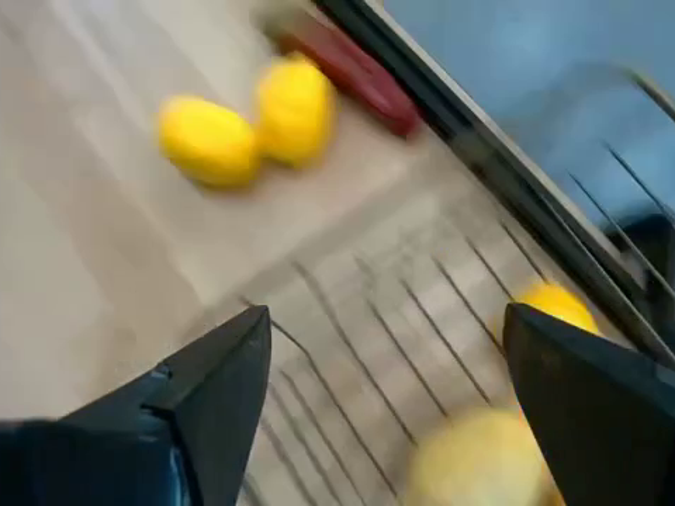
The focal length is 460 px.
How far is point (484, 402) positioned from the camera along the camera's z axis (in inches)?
10.72

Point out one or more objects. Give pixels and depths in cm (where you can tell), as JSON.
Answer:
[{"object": "red pepper", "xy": [346, 70], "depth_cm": 29.6}, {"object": "mesh", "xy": [381, 353]}]

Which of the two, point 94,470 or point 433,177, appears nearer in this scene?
point 94,470

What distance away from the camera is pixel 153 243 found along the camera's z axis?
0.993 ft

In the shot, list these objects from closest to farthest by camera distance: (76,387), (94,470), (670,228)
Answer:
1. (94,470)
2. (670,228)
3. (76,387)

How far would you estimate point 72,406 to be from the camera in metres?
0.279

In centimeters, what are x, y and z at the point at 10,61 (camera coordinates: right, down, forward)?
(-24.6, -14.4, 34.0)

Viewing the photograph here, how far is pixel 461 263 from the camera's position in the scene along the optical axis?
0.293 meters

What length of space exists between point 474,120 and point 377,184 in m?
0.077

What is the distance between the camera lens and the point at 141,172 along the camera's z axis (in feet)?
1.035

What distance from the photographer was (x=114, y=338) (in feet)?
0.947

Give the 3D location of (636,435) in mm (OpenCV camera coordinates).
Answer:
(42, 26, 64)

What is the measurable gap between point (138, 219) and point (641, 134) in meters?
0.348

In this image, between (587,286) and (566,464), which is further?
(587,286)

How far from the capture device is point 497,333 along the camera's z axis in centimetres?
28.2

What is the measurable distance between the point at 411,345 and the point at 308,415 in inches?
2.96

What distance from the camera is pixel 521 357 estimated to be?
9.5 centimetres

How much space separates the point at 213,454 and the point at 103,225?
276 millimetres
